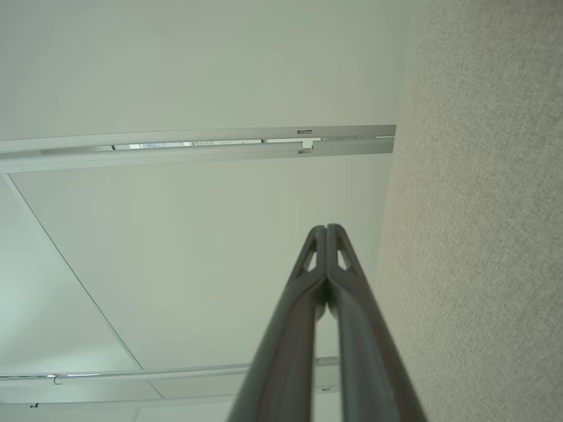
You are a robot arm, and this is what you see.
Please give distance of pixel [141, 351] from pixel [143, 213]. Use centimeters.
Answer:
66.3
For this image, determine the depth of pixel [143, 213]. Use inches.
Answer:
31.1
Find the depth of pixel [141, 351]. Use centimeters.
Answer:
115.0
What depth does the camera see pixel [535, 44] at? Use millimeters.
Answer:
129
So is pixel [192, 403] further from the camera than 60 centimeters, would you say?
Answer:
Yes
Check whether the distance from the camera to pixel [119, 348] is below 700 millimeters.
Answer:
No
